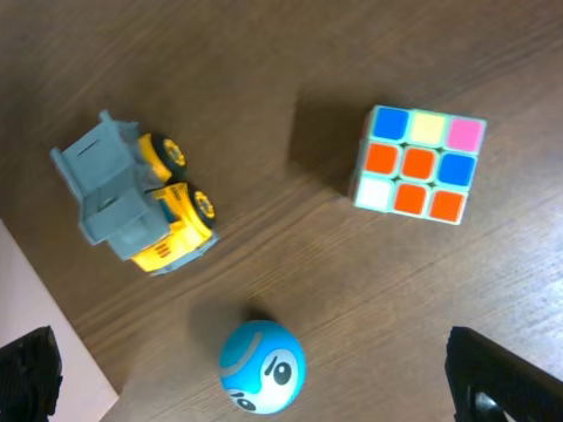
If a cloth is pulled across the picture starting from the left edge, which gets covered first: the blue round face toy located at (263, 361) or the colour cube located at (416, 163)?
the blue round face toy
If this photo were rotated 90 degrees counterclockwise, would the blue round face toy located at (263, 361) be below or above the colour cube located at (416, 163)?
below
